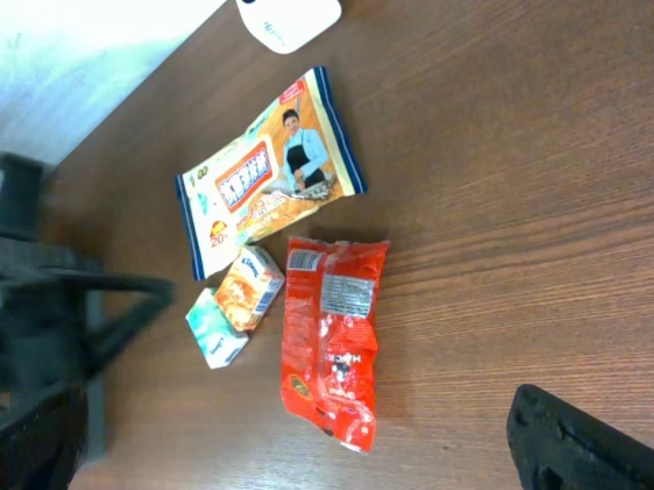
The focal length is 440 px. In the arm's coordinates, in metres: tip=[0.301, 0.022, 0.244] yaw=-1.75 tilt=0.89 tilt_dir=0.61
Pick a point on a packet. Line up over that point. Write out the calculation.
Packet: pixel (286, 169)
Spot straight below the gripper: (559, 345)
Offset right in the image: about -0.209 m
Offset up in the image: about 0.153 m
Image right, in the arm's axes = (cos(yaw), sin(yaw)) = (cos(-1.75), sin(-1.75)) = (-0.178, -0.984)
Image up, in the arm's axes = (-sin(yaw), cos(yaw)) = (0.984, -0.178)
Move = offset right * image right + offset up * image up = -0.209 * (-0.178, -0.984) + 0.153 * (0.984, -0.178) = (0.188, 0.178) m
Target = tip + move = (0.301, 0.022) + (0.188, 0.178) = (0.489, 0.200) m
Length of the move = sqrt(0.188^2 + 0.178^2) = 0.259 m
Lined up before moving (within 0.02 m)? 0.259 >= 0.02, so no
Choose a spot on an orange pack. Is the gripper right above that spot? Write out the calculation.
Orange pack: pixel (334, 271)
Spot straight below the gripper: (559, 345)
Offset right in the image: about -0.154 m
Offset up in the image: about 0.053 m
Image right, in the arm's axes = (cos(yaw), sin(yaw)) = (cos(-1.75), sin(-1.75)) = (-0.178, -0.984)
Image up, in the arm's axes = (-sin(yaw), cos(yaw)) = (0.984, -0.178)
Move = offset right * image right + offset up * image up = -0.154 * (-0.178, -0.984) + 0.053 * (0.984, -0.178) = (0.080, 0.142) m
Target = tip + move = (0.301, 0.022) + (0.080, 0.142) = (0.381, 0.164) m
Length of the move = sqrt(0.080^2 + 0.142^2) = 0.163 m
Lined up (within 0.02 m)? 0.163 >= 0.02, so no
